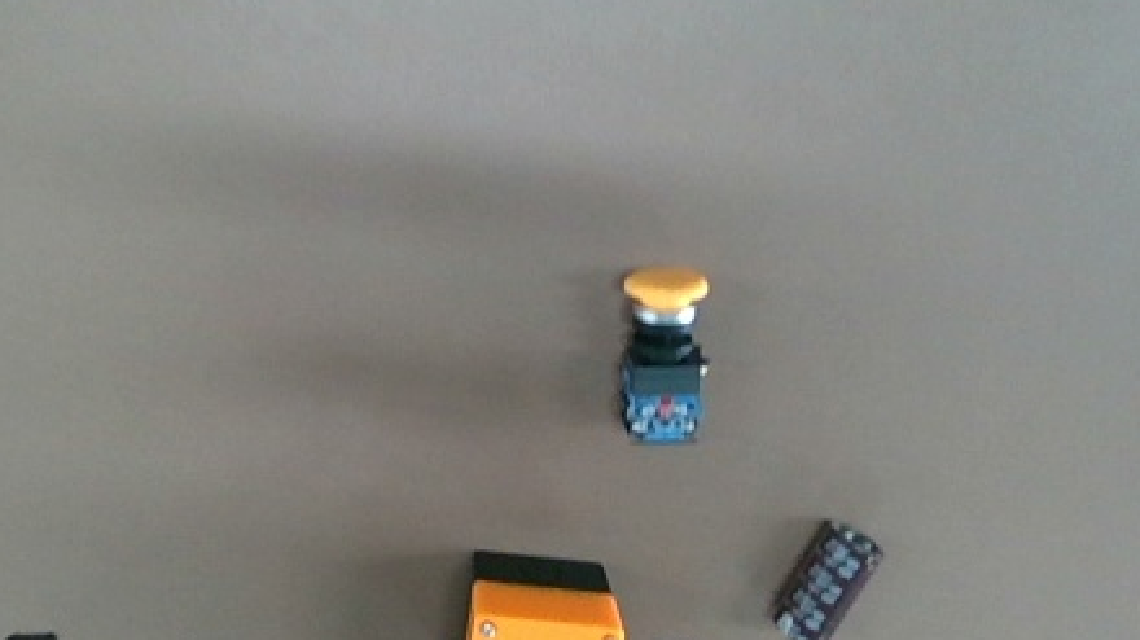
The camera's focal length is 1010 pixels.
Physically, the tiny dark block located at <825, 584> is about 6.5 cm in length.
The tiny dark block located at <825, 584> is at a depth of 50.2 cm.
